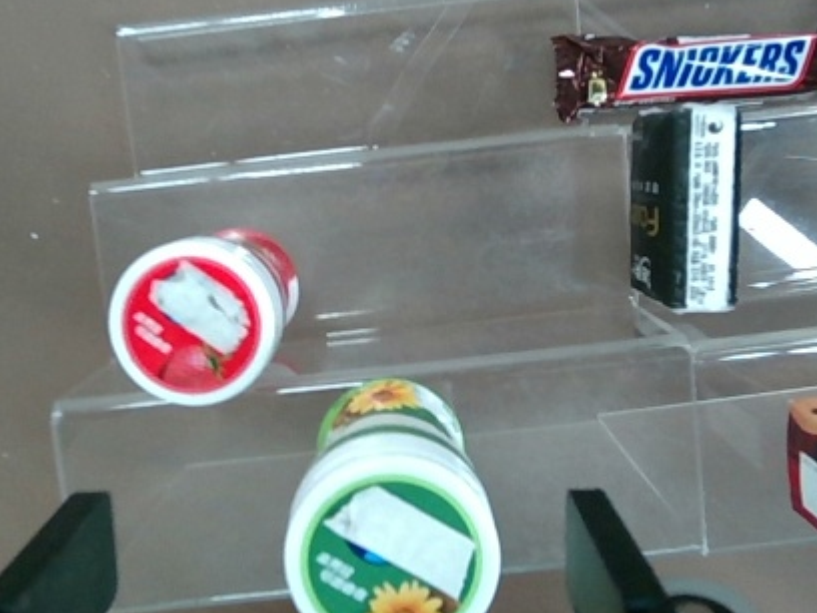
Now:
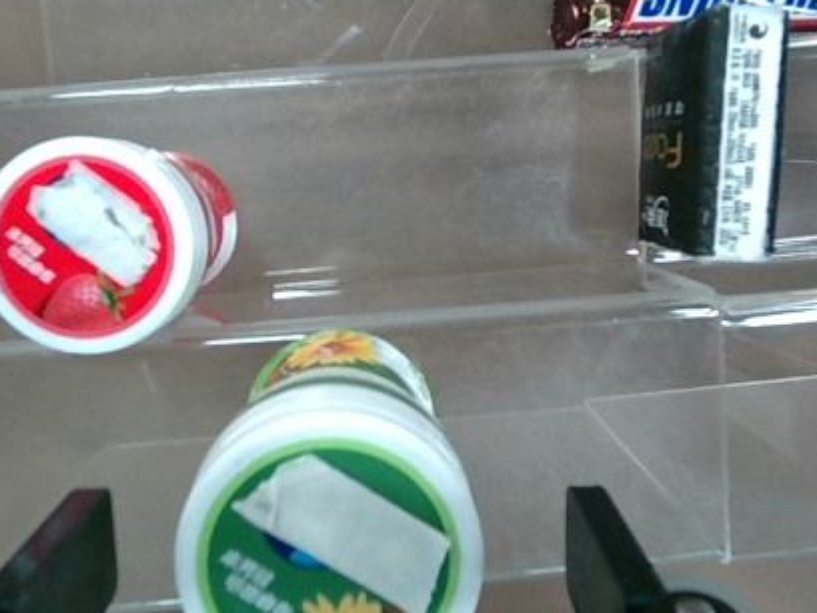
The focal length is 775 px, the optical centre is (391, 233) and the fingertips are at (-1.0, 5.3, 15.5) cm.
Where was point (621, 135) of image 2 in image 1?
[615, 198]
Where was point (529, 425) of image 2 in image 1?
[540, 448]
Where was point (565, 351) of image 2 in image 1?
[567, 389]
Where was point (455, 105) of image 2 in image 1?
[474, 181]
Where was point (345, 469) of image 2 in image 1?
[400, 495]
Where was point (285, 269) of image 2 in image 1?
[336, 318]
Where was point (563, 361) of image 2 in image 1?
[566, 397]
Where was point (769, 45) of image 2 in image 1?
[725, 137]
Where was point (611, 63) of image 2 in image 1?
[604, 138]
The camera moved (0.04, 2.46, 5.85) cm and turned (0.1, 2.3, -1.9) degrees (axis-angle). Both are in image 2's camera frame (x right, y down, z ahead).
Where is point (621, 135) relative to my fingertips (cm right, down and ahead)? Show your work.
In image 1: (615, 198)
Lens distortion: small
With the camera's turn undone = (615, 198) rotated by (-0.1, -2.3, 1.9) degrees = (583, 207)
Parallax in y = 207 - 135 = 72 px
Pixels from centre = 207 - 233 = -26 px
Depth = (focal length · move down - pixels from centre · move ahead) / parallax = (775 · 2.46 - (-26) · 5.85) / 72 = (1906.5 - (-152.1)) / 72 = 2058.6 / 72 = 28.6 cm
Right of the camera = (x - centre x) · depth / focal length = (621 - 391) · 28.6 / 775 = 8.5 cm
Down from the camera = (y - centre y) · depth / focal length = (135 - 233) · 28.6 / 775 = -3.6 cm
Offset = (right, down, depth) - fingertips = (8.5, -3.6, 28.6) - (-1.0, 5.3, 15.5) = (9.5, -8.9, 13.1) cm
Would closing now pinch that exact spot? no
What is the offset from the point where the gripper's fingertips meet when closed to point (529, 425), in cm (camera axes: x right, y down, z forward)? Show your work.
In image 1: (540, 448)
Lens distortion: small
With the camera's turn undone = (540, 448) rotated by (-0.1, -2.3, 1.9) degrees = (501, 452)
Parallax in x = 501 - 529 = -28 px
Pixels from centre = 501 - 391 = 110 px
Depth = (focal length · move right - pixels from centre · move ahead) / parallax = (775 · 0.04 - 110 · 5.85) / (-28) = (31 - 643.5) / (-28) = -612.5 / (-28) = 21.9 cm
Right of the camera = (x - centre x) · depth / focal length = (529 - 391) · 21.9 / 775 = 3.9 cm
Down from the camera = (y - centre y) · depth / focal length = (425 - 233) · 21.9 / 775 = 5.4 cm
Offset = (right, down, depth) - fingertips = (3.9, 5.4, 21.9) - (-1.0, 5.3, 15.5) = (4.9, 0.1, 6.4) cm
Would closing now pinch that exact spot? no
